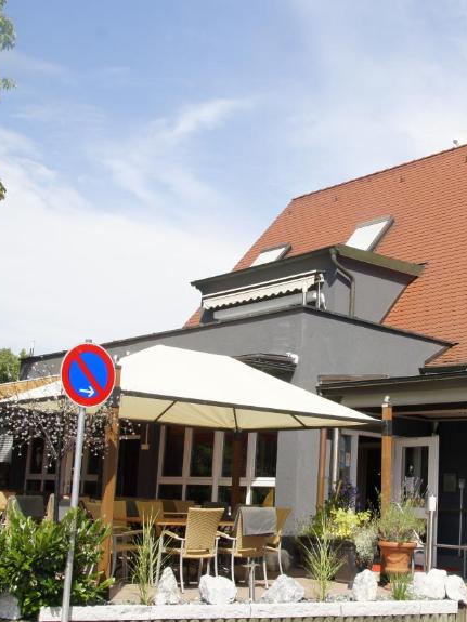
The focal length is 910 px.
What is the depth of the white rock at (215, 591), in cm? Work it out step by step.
Edges: (198, 589), (237, 589)
Physical size ≈ 36.2 cm
Apparent size = 237 − 198 = 39 px
Distance from the camera = focal length × physical size ÷ apparent size = 910 × 36.2 ÷ 39 = 844.7 cm
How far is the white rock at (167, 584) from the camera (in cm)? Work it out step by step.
Edges: (167, 567), (167, 604)
Physical size ≈ 34.6 cm
Apparent size = 604 − 567 = 37 px
Distance from the camera = focal length × physical size ÷ apparent size = 910 × 34.6 ÷ 37 = 851.0 cm
